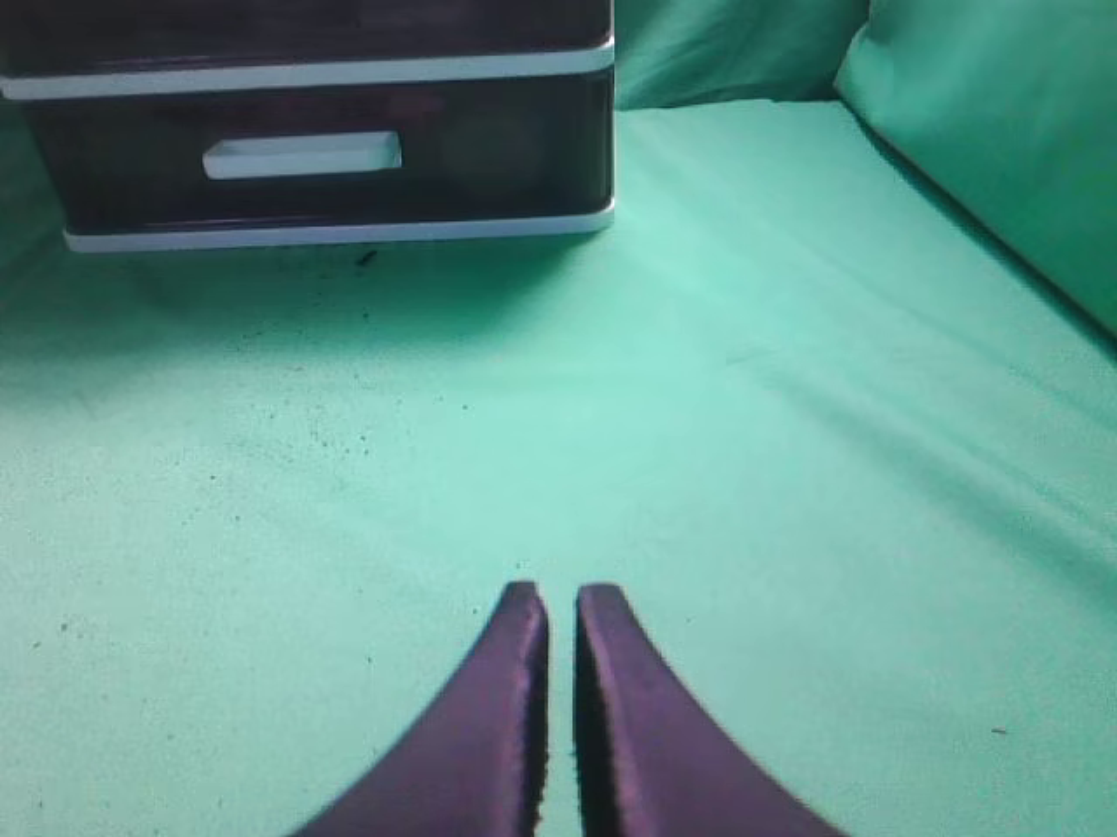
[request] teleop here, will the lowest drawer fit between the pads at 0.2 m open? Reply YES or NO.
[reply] YES.
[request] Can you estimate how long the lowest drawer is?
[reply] 0.314 m.
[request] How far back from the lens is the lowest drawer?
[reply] 0.456 m.
